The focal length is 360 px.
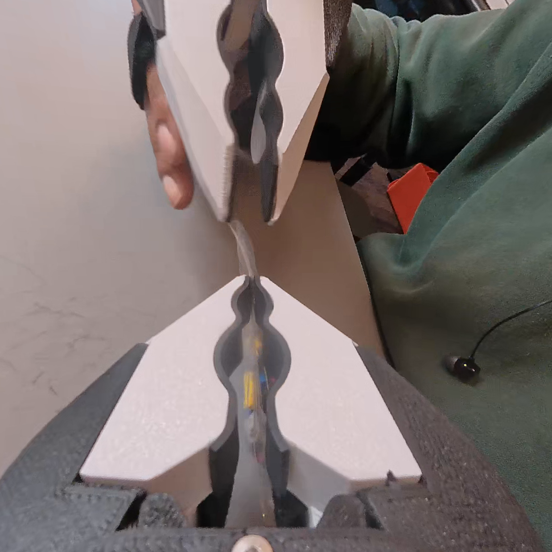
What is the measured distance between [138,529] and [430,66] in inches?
15.80

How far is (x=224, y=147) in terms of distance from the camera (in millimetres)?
132

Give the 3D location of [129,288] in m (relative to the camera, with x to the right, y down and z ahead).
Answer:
(-0.077, 0.008, 0.182)

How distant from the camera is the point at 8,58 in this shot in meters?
0.211

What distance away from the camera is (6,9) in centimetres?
23.0

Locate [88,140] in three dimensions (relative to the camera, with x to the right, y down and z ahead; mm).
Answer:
(-112, -79, 217)

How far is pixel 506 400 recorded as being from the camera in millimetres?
230

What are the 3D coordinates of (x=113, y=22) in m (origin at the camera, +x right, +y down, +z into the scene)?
(-0.126, -0.191, 0.291)

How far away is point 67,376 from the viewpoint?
0.143 m

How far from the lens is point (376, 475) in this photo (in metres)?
0.063

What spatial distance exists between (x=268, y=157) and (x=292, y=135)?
0.012 m

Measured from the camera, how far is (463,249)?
0.290 meters

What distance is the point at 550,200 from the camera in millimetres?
266

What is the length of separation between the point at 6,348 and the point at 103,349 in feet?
0.120

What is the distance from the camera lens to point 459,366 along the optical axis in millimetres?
243
